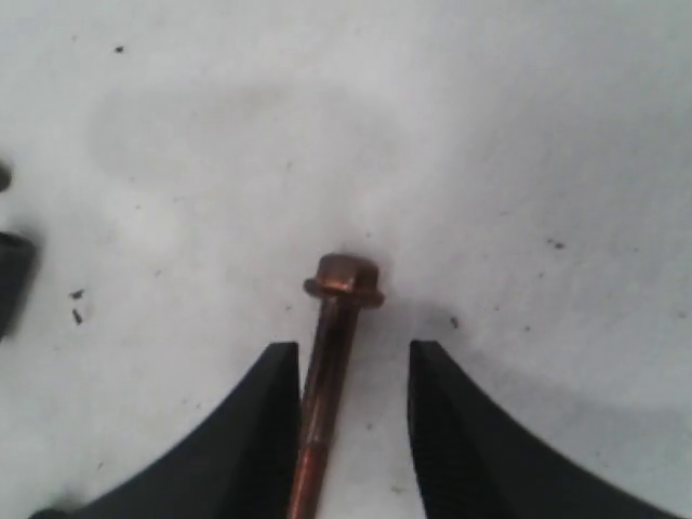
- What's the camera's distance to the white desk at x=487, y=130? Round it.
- 0.13 m.
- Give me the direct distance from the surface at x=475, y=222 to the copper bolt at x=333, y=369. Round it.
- 0.05 m.
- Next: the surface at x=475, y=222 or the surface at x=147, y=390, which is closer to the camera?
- The surface at x=475, y=222.
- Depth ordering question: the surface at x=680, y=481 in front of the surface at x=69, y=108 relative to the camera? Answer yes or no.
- Yes.
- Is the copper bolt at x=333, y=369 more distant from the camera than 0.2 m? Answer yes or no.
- No.
